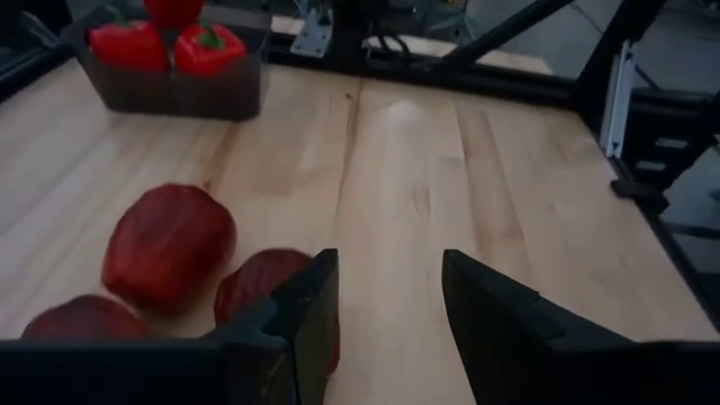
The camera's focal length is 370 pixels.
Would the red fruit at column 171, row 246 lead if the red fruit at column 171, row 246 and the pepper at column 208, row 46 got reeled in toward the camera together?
yes

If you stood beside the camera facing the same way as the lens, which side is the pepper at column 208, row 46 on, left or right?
left

